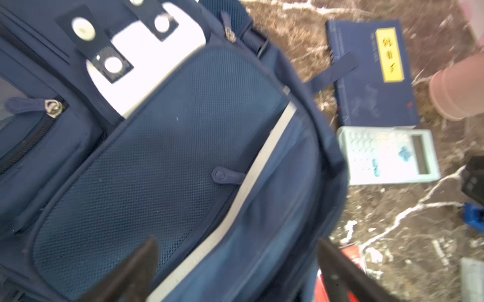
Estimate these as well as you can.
- Which of the zipper near <58, 106> or the strap near <346, 63> could a straight wire from the camera reach only using the longer length? Format: JSON
- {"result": "the strap"}
- If the image were flipped top-to-bottom, would the zipper near <58, 106> lie to the right or left of the strap near <346, 63>? Format: JSON
- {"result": "left"}
- In a horizontally flipped, selfie-style version of this photo, is the strap near <346, 63> on the right or left? Format: JSON
- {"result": "left"}
- Swinging the camera right or left would put the zipper near <58, 106> closer to the centre of view. Which is it? Format: JSON
- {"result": "left"}
- Lowering the maximum range of a depth filter until one of the zipper near <58, 106> or the strap near <346, 63> is dropped, which goes first? Format: JSON
- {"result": "the strap"}
